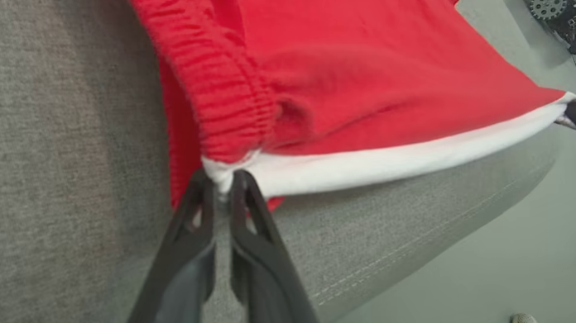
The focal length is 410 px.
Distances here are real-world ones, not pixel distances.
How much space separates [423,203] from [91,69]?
0.195m

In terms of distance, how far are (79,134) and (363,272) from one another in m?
0.142

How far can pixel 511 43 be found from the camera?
1.643 feet

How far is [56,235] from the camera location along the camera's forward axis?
99 millimetres

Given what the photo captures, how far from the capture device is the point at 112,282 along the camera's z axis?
108mm

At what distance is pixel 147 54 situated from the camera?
132 mm

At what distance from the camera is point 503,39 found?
485mm

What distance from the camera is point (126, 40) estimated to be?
0.127 m

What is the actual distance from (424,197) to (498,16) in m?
0.369

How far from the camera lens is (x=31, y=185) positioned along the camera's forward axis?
96 millimetres

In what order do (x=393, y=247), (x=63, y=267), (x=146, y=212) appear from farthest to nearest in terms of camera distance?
(x=393, y=247) → (x=146, y=212) → (x=63, y=267)

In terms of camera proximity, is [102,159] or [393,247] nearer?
[102,159]

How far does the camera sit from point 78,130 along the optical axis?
0.109 meters

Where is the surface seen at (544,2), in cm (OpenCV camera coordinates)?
(145.9, -92.2, 256.4)

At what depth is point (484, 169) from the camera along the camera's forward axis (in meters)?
0.320

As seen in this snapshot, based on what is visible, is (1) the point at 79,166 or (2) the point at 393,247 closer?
(1) the point at 79,166

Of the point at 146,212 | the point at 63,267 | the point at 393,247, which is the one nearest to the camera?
the point at 63,267

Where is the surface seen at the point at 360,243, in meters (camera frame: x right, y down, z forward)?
(0.033, 0.038, 0.196)

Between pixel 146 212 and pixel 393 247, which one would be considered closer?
pixel 146 212

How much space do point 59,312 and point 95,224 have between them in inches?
0.99

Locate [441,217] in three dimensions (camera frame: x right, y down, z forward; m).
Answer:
(0.090, 0.034, 0.260)

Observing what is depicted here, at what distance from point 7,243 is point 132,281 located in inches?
1.43
